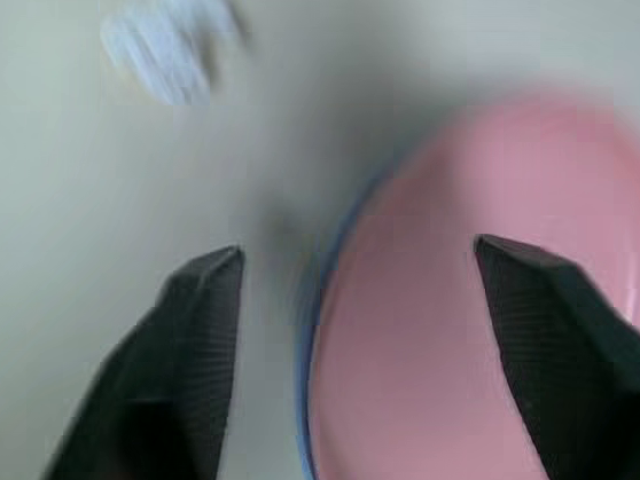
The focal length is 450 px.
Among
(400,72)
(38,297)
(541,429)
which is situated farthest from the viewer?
(400,72)

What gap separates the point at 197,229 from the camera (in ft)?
0.49

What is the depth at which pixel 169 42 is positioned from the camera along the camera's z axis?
141mm

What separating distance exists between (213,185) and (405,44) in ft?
0.32

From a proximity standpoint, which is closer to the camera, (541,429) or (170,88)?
(541,429)

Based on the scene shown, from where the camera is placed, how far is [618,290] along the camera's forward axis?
8.22 inches

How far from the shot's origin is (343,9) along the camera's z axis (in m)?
0.17

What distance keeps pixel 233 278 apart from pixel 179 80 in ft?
0.27

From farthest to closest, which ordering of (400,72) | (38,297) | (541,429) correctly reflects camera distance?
(400,72) > (38,297) > (541,429)

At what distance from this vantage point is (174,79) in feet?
0.47

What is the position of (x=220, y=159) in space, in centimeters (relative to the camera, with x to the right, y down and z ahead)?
(-3.3, -2.7, 15.1)

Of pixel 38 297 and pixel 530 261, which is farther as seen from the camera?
pixel 38 297

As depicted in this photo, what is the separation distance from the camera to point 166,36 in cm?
14.1

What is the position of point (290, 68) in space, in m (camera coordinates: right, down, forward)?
(-0.010, -0.062, 0.161)

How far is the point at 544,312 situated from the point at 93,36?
0.14 m

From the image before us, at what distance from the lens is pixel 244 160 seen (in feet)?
0.51

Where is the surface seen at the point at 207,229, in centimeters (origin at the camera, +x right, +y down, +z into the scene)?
(-3.7, -0.3, 15.0)

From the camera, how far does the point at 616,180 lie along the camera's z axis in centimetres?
19.8

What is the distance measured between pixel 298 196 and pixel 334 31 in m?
0.06

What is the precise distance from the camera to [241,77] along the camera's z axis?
153mm

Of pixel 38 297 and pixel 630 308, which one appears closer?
pixel 38 297

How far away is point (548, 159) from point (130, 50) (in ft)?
0.52

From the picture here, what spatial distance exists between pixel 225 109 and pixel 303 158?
0.105 ft
